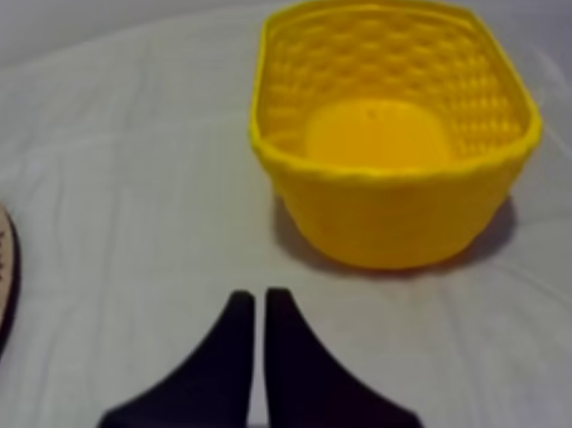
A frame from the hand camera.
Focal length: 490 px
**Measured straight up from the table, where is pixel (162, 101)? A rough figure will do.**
Relative to the table, the height of pixel (162, 101) is 0 millimeters.

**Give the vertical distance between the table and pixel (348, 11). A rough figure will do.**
Measured up from the table, pixel (348, 11) is at 89 millimeters.

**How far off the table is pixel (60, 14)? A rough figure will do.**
Relative to the table, the height of pixel (60, 14) is 41 millimeters.

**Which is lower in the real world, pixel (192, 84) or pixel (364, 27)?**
The one that's lower is pixel (192, 84).

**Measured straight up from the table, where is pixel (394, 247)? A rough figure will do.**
Pixel (394, 247) is 34 millimeters above the table.

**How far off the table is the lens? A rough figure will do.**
The camera is 275 millimeters above the table.

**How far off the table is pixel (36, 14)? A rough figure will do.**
Pixel (36, 14) is 50 millimeters above the table.

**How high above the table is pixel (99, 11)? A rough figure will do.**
Measured up from the table, pixel (99, 11) is at 32 millimeters.

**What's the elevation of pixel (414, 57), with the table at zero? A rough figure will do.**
Relative to the table, the height of pixel (414, 57) is 46 millimeters.

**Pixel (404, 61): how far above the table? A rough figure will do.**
Measured up from the table, pixel (404, 61) is at 42 millimeters.

